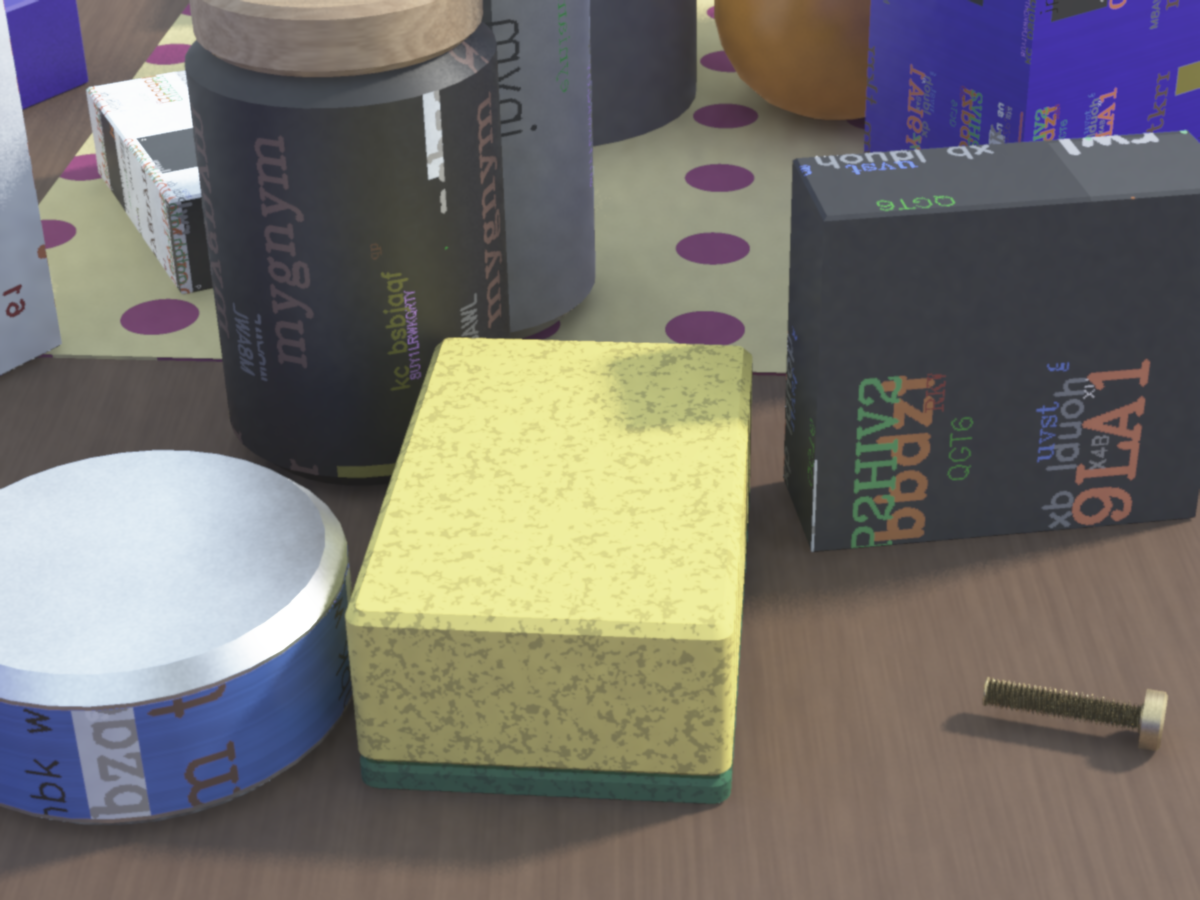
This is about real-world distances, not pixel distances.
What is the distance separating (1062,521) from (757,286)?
0.14 meters

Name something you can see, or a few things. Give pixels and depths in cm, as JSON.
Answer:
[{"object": "bolt", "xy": [1083, 708], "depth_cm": 40.8}, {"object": "box", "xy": [993, 339], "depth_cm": 44.5}]

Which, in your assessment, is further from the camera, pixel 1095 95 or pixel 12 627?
pixel 1095 95

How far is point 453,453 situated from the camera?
0.43 metres

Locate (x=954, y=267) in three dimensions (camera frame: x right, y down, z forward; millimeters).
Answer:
(73, -37, 435)

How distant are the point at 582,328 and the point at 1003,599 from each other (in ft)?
0.51

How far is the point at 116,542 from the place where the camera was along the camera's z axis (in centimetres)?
41.3

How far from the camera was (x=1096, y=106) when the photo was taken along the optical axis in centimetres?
51.7

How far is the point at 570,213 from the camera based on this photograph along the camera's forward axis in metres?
0.54

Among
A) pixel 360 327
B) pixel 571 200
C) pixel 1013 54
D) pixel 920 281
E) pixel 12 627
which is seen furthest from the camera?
pixel 571 200

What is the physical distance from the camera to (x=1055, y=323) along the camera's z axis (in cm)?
44.5

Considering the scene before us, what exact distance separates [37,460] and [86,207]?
0.14m

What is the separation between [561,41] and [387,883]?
22.5cm

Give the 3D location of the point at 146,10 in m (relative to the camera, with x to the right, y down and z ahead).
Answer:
(-0.167, -0.162, 0.781)

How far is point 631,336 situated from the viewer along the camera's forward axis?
0.55 metres

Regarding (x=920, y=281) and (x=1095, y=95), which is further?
(x=1095, y=95)

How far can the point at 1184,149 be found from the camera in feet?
1.48

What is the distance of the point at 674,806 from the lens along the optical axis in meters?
0.40
